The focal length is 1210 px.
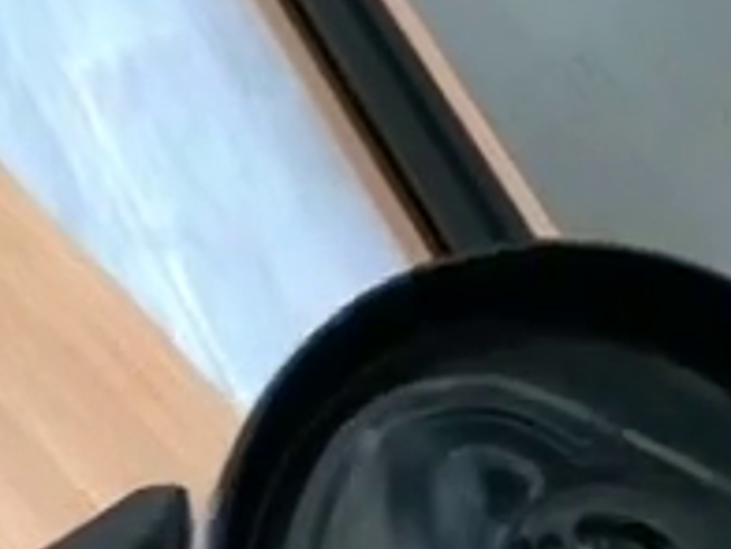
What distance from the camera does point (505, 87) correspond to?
1.51 metres

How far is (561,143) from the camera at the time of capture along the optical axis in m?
1.47

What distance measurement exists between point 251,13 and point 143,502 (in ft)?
0.95

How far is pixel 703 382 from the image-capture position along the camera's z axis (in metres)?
0.10

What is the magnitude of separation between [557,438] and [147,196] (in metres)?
0.26

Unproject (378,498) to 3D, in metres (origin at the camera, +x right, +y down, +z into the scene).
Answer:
(0.001, 0.016, 0.088)

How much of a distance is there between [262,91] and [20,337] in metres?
0.12

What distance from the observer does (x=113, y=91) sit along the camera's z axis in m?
0.35

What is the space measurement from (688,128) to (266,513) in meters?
1.49

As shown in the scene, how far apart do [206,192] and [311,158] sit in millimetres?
32

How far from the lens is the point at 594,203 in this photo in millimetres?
1424

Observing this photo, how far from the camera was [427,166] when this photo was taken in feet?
1.11

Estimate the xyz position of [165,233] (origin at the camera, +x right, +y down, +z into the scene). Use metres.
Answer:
(-0.053, -0.010, 0.329)

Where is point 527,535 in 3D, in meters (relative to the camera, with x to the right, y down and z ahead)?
(0.012, 0.019, 0.087)

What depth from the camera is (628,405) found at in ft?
0.31

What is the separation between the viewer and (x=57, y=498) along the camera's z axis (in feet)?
0.80

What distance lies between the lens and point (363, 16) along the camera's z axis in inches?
14.42

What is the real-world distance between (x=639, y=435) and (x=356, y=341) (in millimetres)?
23
